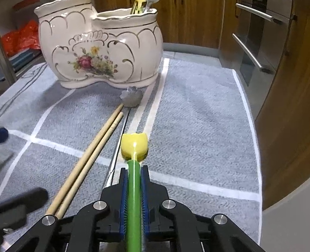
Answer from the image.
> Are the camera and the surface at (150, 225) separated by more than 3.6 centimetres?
yes
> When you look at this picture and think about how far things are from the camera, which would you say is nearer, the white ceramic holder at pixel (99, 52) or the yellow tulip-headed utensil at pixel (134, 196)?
The yellow tulip-headed utensil sits closer.
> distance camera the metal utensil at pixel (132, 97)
About 18.6 centimetres from the camera.
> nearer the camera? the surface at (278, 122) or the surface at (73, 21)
That's the surface at (73, 21).
